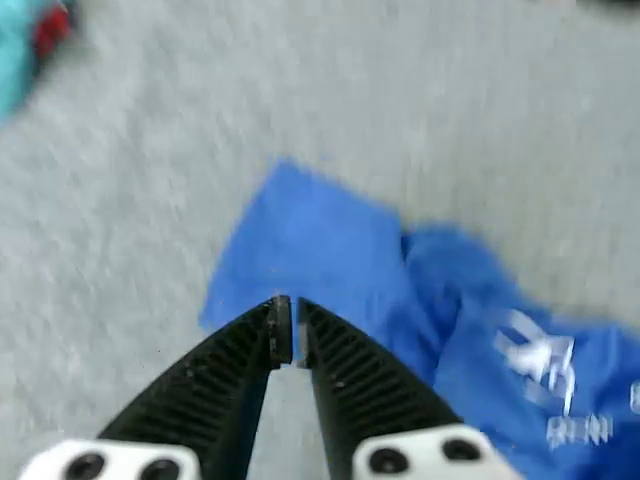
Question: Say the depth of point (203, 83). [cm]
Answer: 32.6 centimeters.

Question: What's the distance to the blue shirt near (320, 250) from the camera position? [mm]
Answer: I'd estimate 322 millimeters.

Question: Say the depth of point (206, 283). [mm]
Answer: That's 308 millimeters.

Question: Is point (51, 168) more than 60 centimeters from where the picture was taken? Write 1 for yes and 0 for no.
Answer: 0

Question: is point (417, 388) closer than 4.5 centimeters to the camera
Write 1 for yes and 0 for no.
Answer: 0

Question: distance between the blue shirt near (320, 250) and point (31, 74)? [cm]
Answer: My estimate is 23.2 centimeters.

